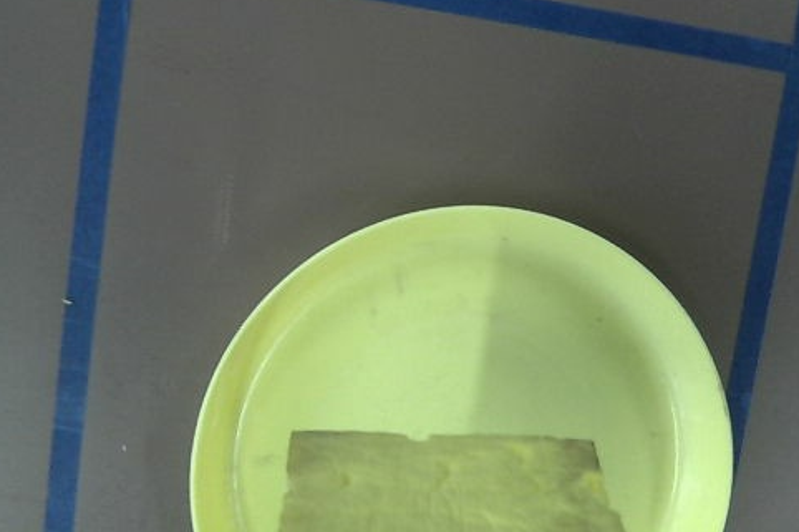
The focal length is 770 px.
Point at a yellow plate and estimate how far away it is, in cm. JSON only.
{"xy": [469, 319], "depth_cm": 26.7}
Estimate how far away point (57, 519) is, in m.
0.266
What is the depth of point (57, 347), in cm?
25.9
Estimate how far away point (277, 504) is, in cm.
26.9
